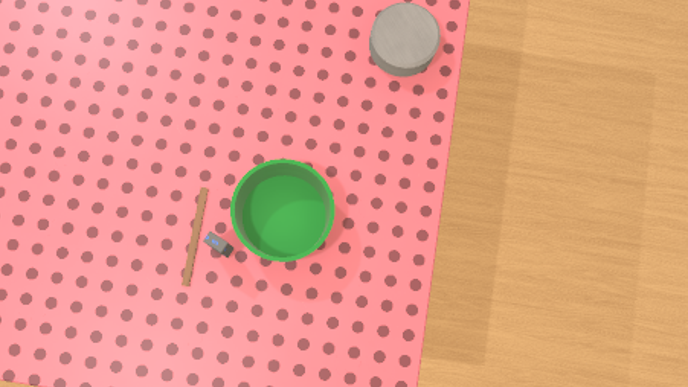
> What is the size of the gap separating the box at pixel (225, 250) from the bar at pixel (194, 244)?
1.6 centimeters
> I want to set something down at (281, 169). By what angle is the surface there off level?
81 deg
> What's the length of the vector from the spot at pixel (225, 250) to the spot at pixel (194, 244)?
6.1 centimeters
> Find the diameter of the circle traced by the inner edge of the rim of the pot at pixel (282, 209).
11.0 centimeters
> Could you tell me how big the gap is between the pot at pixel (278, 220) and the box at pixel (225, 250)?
1.2 centimeters
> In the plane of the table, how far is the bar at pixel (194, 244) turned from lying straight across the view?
81 deg
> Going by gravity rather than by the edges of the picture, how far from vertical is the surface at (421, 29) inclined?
90 deg
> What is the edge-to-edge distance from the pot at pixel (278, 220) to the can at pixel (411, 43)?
16.5 centimeters
